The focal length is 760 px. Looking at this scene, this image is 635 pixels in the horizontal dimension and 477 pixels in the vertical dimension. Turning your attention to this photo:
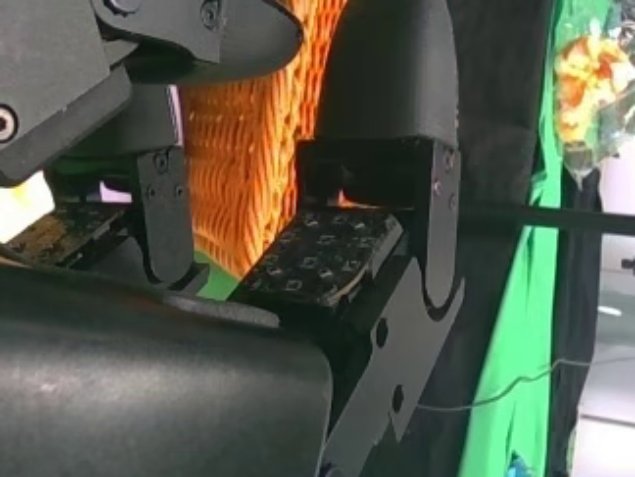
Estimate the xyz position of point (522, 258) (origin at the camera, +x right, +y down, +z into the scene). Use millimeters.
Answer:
(260, 24, 961)

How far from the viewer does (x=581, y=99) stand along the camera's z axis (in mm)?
1019

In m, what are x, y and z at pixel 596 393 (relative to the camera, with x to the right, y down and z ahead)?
(0.721, 0.397, 1.969)

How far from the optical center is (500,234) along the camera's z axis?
3.107 ft

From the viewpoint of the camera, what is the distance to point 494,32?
3.315ft

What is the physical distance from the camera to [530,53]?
99.3 centimetres

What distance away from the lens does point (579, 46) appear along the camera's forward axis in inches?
39.65

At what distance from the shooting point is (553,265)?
43.67 inches

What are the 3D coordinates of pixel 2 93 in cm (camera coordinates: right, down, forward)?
(-3.5, -1.6, 8.4)

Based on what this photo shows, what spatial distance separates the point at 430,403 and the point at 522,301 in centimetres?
18.5

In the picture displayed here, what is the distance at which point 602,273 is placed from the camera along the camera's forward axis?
164.4 cm

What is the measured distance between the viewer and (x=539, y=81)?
99.0 centimetres

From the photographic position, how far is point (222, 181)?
353 mm
